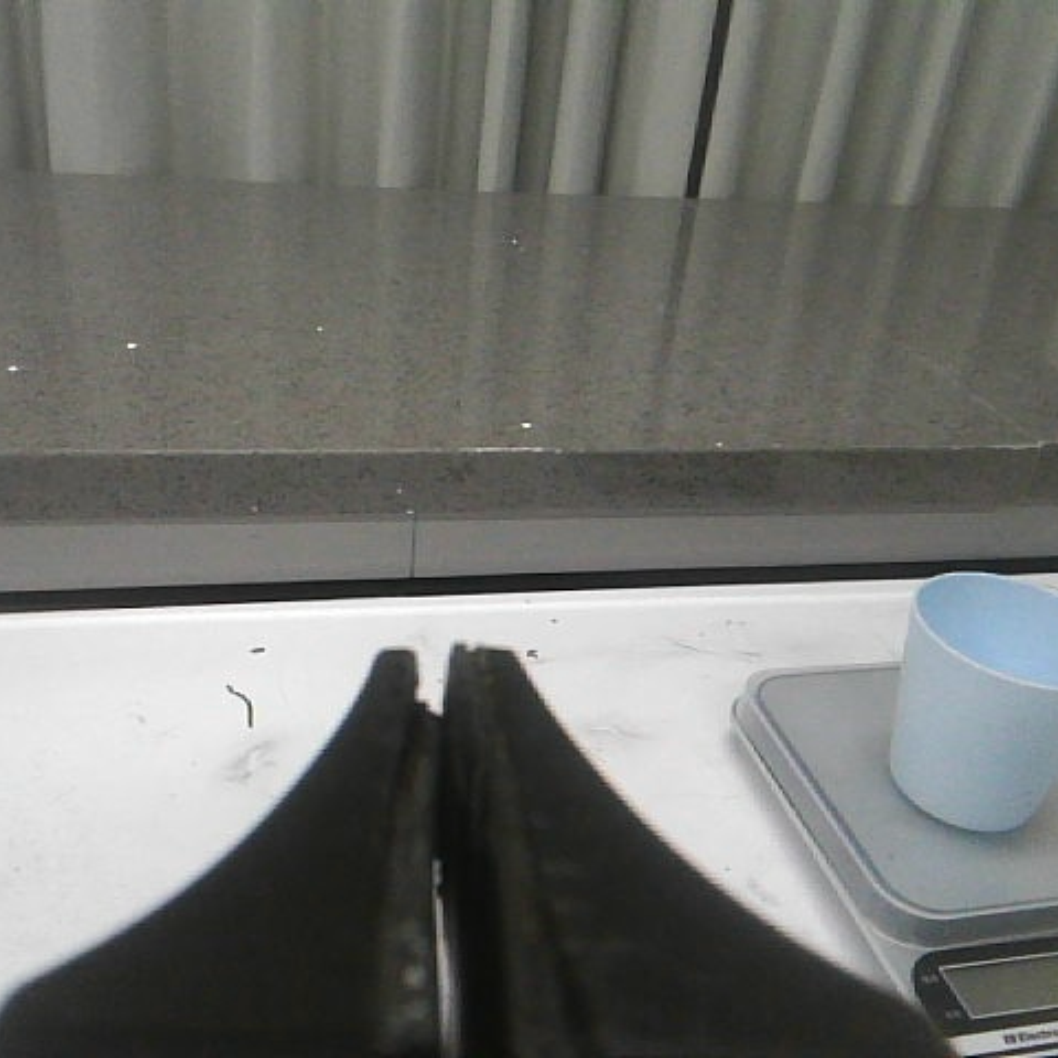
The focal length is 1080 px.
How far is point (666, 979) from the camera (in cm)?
6.1
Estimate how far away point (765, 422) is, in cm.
64.7
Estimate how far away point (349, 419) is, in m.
0.61
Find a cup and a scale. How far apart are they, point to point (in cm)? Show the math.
Cup: pixel (1010, 682), depth ~ 38.5 cm
Scale: pixel (1015, 935), depth ~ 40.4 cm
Difference in the image plane ~ 9.8 cm
Depth difference = 40.4 - 38.5 = 1.9 cm
Distance = sqrt(difference in the image plane**2 + depth difference**2) = sqrt(9.8**2 + 1.9**2) = 10.0 cm
